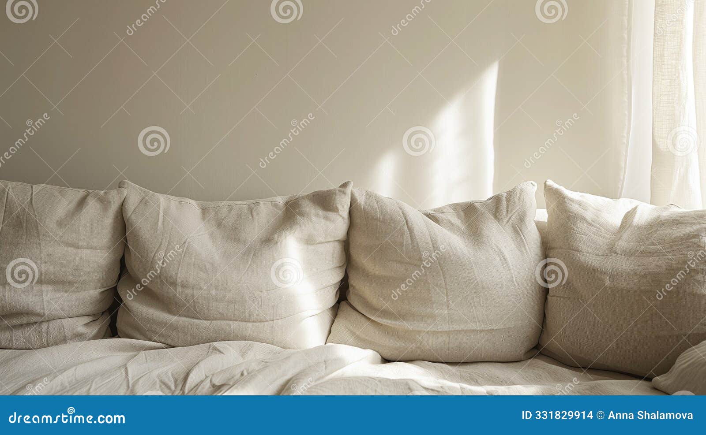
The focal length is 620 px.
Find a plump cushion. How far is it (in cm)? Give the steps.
Pixel: (234, 268)
Edge pixels: (122, 278), (344, 262)
Apparent span = sqrt((344 - 122)^2 + (278 - 262)^2) = 223 px
Actual span ≈ 56.0 cm
Depth = focal length * actual span / apparent span = 620 * 56.0 / 223 = 155.7 cm
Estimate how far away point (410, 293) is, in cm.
155.2
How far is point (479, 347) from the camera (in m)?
1.532
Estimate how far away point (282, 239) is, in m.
1.573
